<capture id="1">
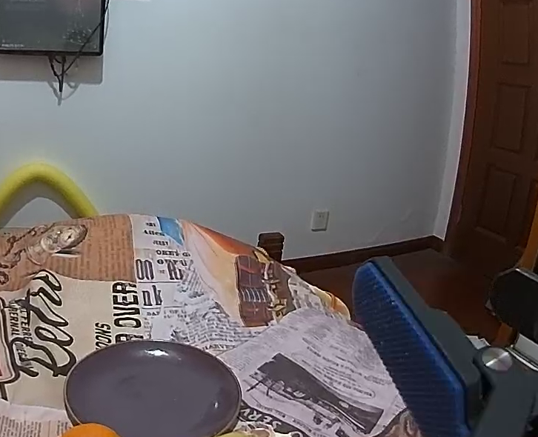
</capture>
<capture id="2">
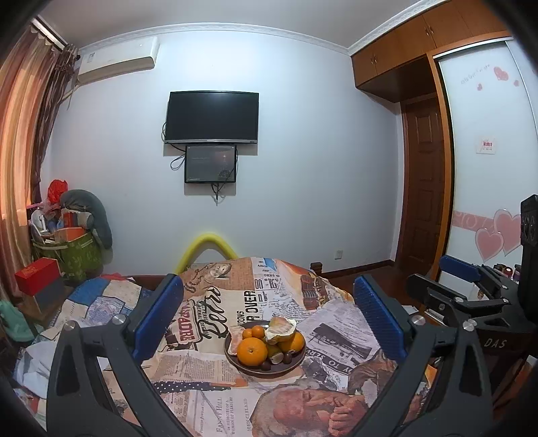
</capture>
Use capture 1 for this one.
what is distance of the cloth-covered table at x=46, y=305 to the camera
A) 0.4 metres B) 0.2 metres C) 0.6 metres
C
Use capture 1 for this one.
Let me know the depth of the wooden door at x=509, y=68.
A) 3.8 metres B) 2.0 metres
B
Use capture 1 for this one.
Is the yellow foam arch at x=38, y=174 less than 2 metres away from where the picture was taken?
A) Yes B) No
A
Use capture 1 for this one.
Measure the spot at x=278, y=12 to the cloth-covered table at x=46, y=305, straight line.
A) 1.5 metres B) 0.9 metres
A
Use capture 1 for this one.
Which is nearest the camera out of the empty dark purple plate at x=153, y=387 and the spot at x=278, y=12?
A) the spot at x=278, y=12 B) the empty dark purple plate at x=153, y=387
B
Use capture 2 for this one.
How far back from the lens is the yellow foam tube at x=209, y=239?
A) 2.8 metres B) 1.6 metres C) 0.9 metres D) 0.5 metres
B
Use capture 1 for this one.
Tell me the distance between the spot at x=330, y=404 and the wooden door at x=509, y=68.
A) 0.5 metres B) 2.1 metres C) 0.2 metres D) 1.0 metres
B
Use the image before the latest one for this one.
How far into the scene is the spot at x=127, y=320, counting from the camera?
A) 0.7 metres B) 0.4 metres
A
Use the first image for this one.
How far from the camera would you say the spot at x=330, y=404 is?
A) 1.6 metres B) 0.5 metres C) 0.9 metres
B
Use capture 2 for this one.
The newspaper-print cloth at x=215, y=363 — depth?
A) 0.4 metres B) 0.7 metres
A
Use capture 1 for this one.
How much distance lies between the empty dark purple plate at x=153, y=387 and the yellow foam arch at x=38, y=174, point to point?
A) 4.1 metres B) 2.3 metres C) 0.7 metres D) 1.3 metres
D
